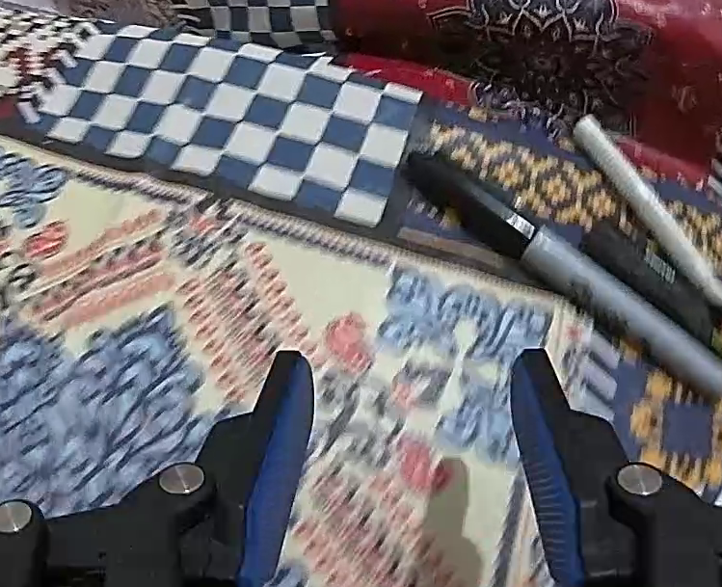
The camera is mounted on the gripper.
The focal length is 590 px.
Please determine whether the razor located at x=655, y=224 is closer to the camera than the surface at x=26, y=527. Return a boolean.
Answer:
False
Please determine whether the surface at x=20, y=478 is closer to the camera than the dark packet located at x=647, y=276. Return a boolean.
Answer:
True
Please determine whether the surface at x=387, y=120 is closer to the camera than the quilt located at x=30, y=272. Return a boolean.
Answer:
False
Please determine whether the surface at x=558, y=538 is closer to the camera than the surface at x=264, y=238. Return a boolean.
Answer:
True
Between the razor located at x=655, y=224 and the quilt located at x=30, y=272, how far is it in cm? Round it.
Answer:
About 21 centimetres
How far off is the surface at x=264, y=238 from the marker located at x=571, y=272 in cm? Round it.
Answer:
About 10 centimetres
